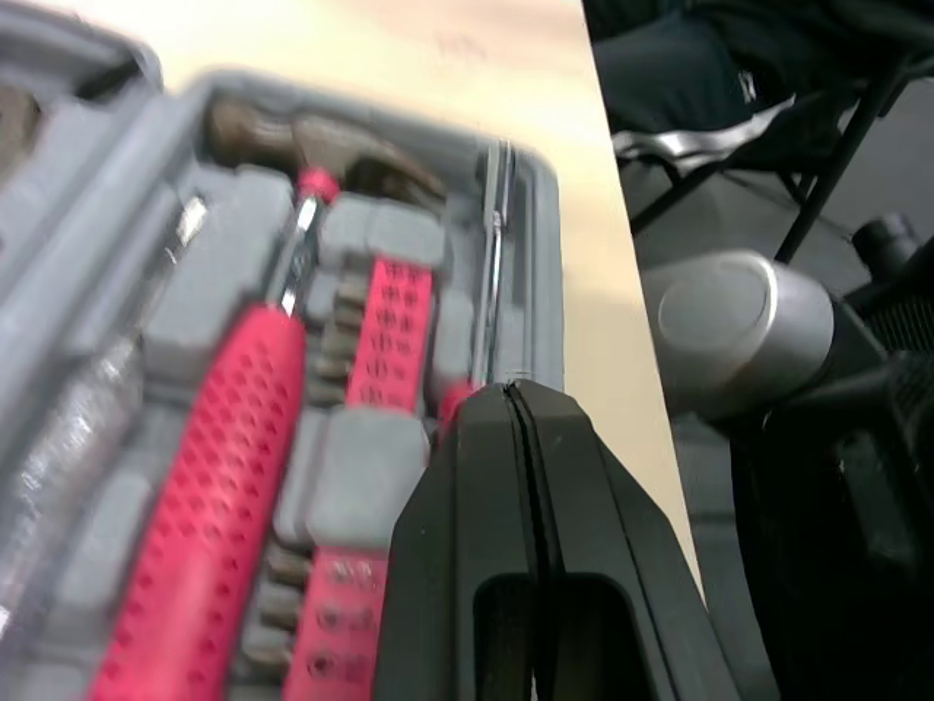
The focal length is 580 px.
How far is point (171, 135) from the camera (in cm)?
15.3
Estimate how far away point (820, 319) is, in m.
0.28
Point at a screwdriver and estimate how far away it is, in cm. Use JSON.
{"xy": [172, 641], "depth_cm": 9.1}
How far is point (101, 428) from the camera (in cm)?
11.0
